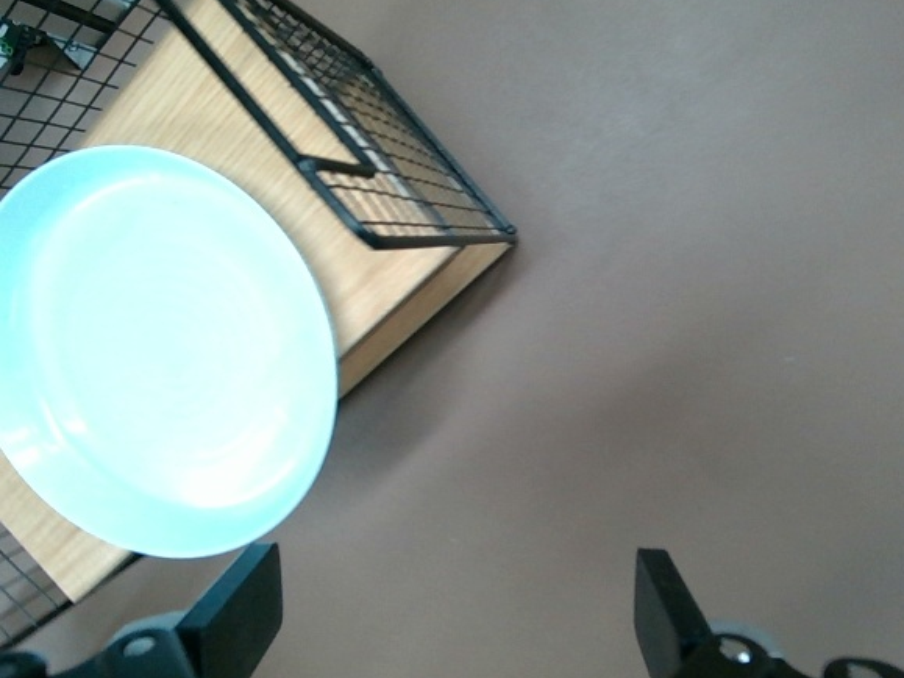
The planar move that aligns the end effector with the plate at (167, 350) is 14.5 cm left and 4.2 cm up.
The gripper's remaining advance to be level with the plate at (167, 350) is 12.4 cm.
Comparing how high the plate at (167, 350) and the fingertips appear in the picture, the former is higher.
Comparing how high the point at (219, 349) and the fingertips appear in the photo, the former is higher.
